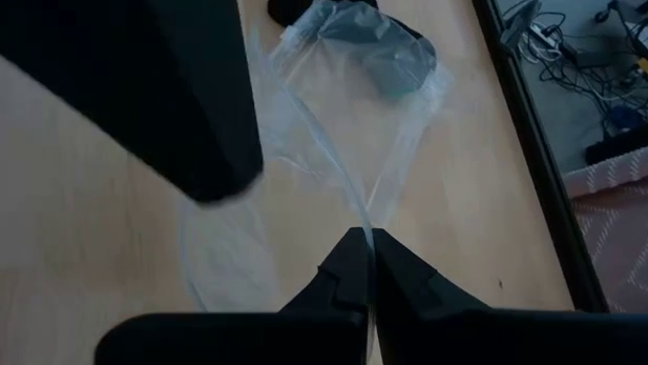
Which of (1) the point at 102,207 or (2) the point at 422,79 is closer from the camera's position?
(1) the point at 102,207

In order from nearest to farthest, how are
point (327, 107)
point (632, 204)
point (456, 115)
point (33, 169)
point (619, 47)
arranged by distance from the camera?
point (33, 169), point (327, 107), point (456, 115), point (632, 204), point (619, 47)

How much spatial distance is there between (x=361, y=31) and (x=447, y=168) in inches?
5.90

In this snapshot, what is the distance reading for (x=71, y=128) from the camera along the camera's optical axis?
218mm

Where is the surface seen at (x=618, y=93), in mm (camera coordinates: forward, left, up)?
(1971, -1744, 529)

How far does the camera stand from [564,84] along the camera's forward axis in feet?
5.975

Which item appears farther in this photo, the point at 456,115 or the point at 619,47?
the point at 619,47

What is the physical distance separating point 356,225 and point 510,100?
0.851 feet

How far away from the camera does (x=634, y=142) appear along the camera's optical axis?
58.48 inches

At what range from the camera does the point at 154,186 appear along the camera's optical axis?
0.226 metres

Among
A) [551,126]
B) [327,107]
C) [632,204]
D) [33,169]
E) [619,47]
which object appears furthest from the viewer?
[619,47]

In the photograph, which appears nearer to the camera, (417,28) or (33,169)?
(33,169)

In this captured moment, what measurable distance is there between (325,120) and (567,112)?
1960 millimetres

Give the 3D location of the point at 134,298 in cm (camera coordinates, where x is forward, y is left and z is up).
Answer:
(20.1, 11.1, -6.8)

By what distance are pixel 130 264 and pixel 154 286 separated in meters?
0.020

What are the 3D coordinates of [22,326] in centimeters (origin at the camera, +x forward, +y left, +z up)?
(18.0, 15.7, -7.5)

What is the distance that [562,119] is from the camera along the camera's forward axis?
5.616 feet

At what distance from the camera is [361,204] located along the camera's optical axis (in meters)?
0.274

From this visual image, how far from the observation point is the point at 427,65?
0.980 ft

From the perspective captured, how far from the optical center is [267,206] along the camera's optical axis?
249 mm

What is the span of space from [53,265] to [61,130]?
0.083m

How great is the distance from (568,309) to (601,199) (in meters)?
0.658

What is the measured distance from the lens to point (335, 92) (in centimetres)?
30.7
